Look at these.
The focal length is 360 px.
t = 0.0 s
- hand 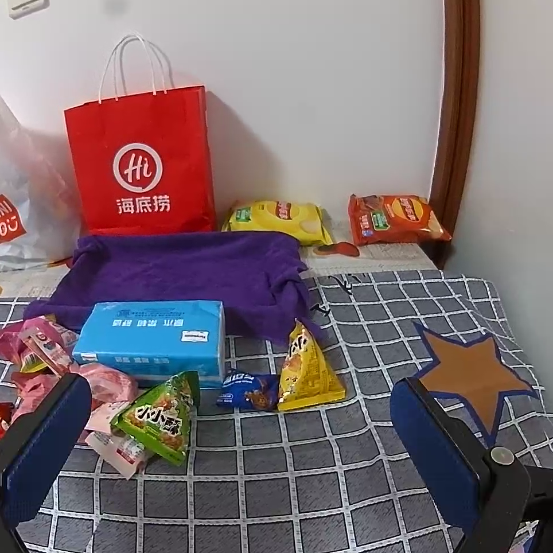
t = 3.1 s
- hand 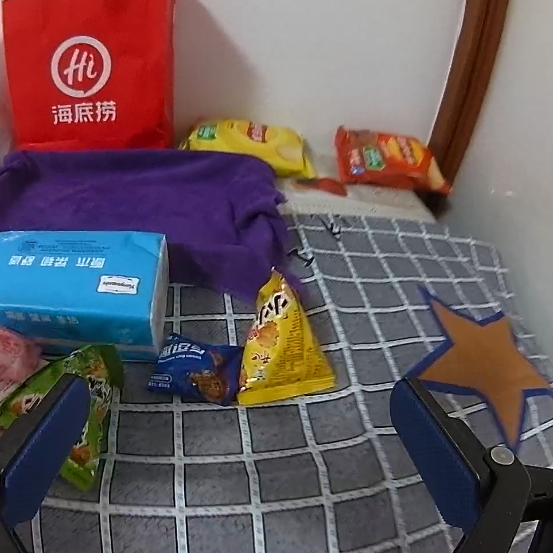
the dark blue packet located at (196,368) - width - 5.7 cm
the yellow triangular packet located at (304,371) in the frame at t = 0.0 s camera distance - 33.1 cm
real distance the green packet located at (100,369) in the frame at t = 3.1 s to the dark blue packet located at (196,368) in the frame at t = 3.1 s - 6.8 cm
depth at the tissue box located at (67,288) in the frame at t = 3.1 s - 21.4 cm
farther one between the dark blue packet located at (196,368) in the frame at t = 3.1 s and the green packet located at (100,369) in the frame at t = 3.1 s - the dark blue packet
